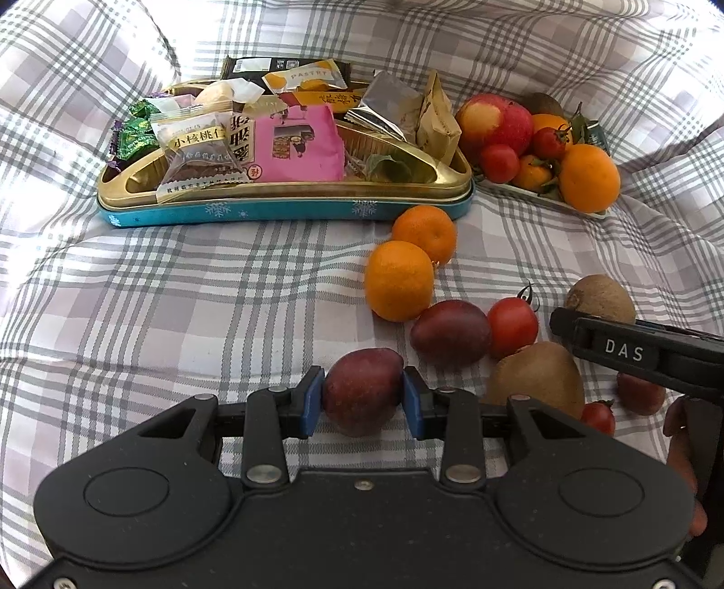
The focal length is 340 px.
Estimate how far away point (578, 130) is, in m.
0.280
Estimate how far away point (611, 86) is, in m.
0.273
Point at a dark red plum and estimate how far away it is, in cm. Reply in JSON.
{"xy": [362, 390], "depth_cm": 13.1}
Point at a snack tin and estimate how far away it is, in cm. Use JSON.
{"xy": [280, 211], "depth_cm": 21.5}
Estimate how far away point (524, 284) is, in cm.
22.7
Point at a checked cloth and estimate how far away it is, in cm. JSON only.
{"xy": [203, 295], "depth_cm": 18.5}
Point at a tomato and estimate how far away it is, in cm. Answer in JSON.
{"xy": [511, 320], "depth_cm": 17.7}
